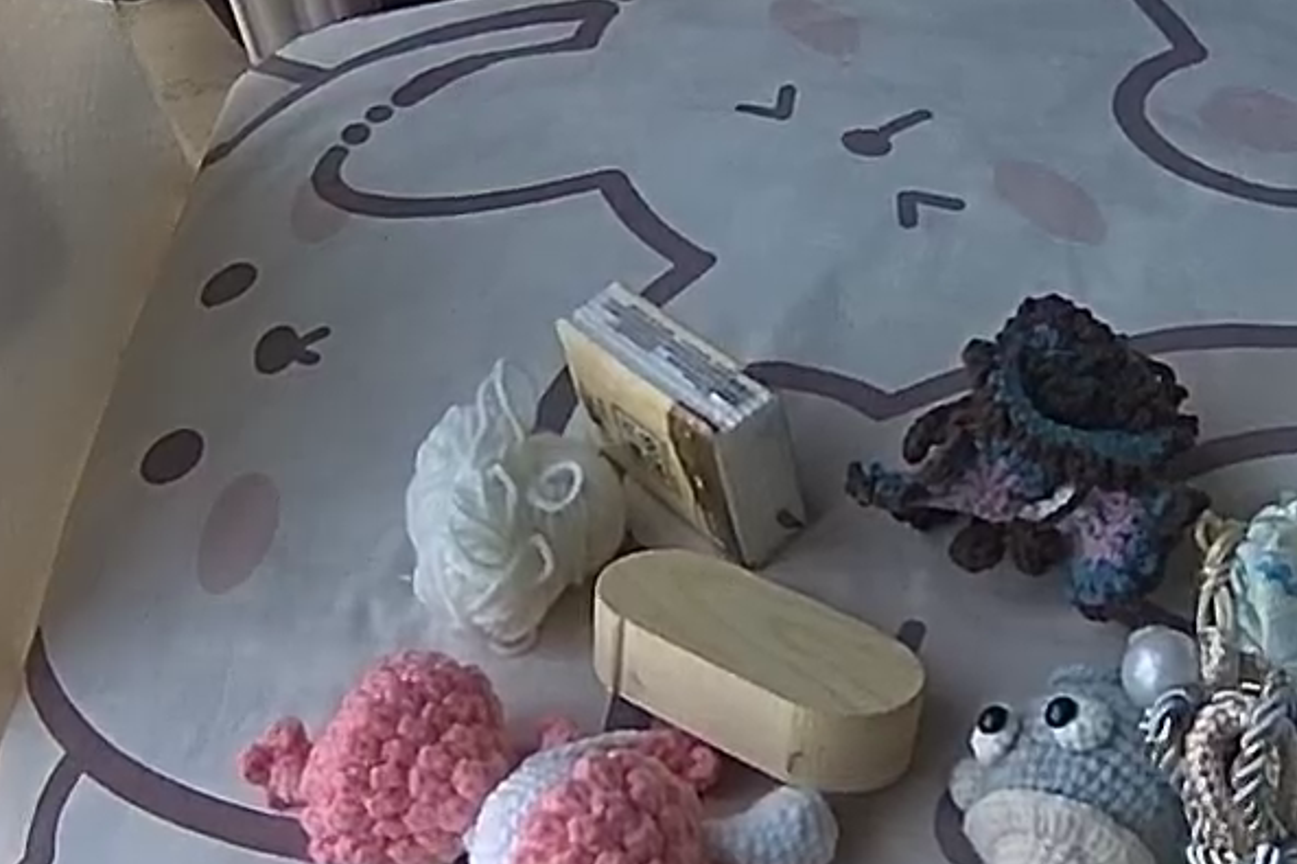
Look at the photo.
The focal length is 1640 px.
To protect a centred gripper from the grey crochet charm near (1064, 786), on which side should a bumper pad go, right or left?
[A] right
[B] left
A
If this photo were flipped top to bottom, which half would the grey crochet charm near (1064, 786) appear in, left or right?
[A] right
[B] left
A
